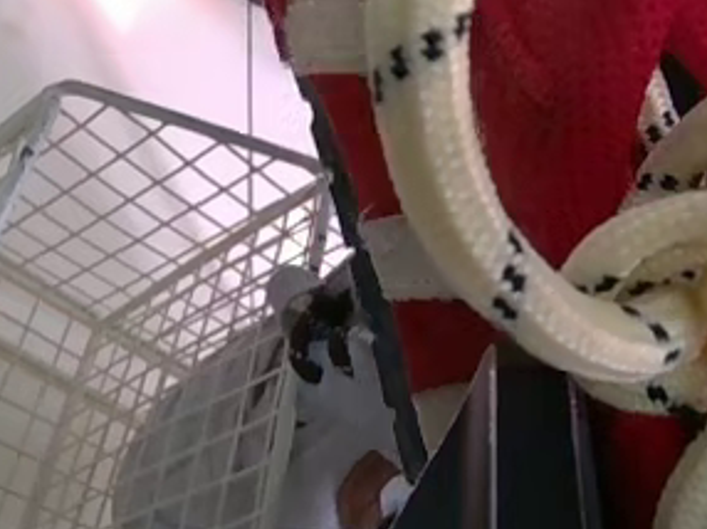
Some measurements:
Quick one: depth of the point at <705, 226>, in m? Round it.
About 0.06 meters.
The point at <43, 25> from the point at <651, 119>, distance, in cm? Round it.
About 42 centimeters.
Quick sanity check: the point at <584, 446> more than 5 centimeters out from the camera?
Yes.
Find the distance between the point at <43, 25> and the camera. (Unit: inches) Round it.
About 18 inches.
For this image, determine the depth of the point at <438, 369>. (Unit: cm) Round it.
About 9 centimeters.
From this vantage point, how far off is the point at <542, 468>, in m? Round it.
About 0.06 meters.
